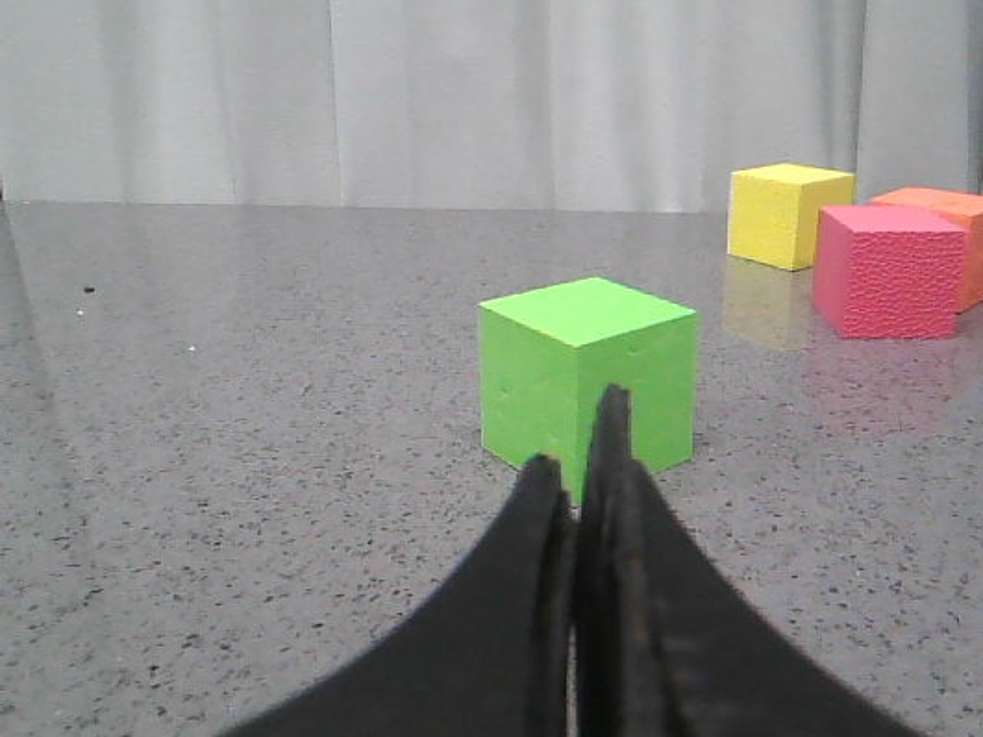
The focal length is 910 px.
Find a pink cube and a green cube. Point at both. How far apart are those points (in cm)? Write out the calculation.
Pink cube: at (891, 260), depth ≈ 47.4 cm
Green cube: at (565, 339), depth ≈ 30.7 cm
Difference across the image ≈ 16.9 cm
Depth difference = 47.4 - 30.7 = 16.7 cm
Distance = √(difference across the image² + depth difference²) = √(16.9² + 16.7²) = 23.8 cm
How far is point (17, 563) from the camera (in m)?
0.286
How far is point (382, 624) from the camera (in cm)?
26.0
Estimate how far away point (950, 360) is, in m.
0.463
